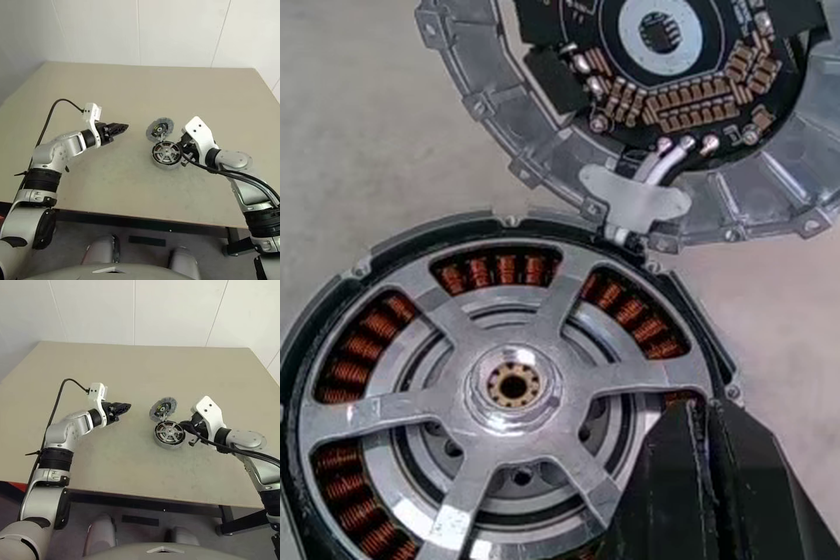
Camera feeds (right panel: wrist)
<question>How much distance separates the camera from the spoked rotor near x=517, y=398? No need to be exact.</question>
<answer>That's 12 centimetres.</answer>
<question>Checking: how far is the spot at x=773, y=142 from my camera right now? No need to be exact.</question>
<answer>About 11 centimetres.</answer>
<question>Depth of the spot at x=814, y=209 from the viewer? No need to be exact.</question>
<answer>Estimated at 11 centimetres.</answer>
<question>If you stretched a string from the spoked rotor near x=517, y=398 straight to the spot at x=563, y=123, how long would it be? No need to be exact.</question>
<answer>Approximately 5 centimetres.</answer>
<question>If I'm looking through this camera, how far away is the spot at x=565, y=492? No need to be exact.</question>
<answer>Looks like 12 centimetres.</answer>
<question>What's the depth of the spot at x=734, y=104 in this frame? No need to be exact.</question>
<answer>Close to 11 centimetres.</answer>
